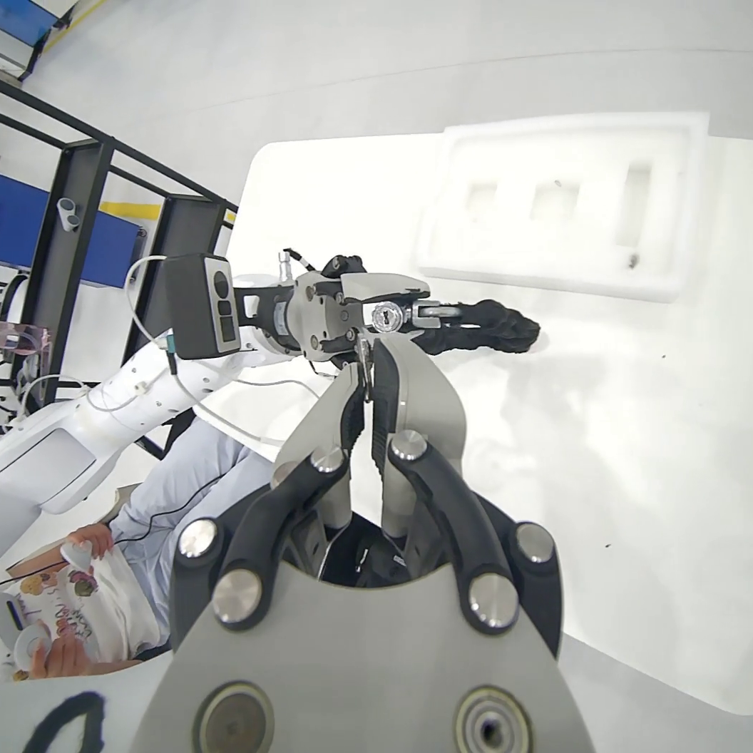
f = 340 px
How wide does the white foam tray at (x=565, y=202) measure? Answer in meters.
0.212 meters
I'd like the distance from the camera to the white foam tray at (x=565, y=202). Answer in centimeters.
39.8 centimeters
